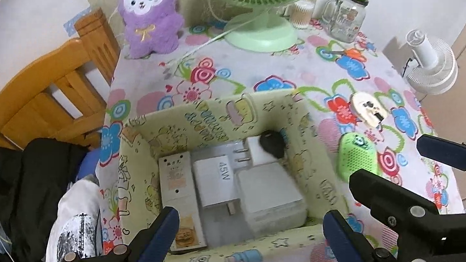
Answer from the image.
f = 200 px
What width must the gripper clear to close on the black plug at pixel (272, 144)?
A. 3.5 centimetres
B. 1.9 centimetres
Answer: A
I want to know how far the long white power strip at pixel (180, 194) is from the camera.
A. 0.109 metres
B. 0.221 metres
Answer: B
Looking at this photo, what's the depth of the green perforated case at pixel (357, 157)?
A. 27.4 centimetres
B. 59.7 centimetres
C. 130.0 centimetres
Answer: A
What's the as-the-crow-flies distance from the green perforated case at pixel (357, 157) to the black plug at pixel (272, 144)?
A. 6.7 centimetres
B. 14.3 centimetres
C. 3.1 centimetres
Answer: B
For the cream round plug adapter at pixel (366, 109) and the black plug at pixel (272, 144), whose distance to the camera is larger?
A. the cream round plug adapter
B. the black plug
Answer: A
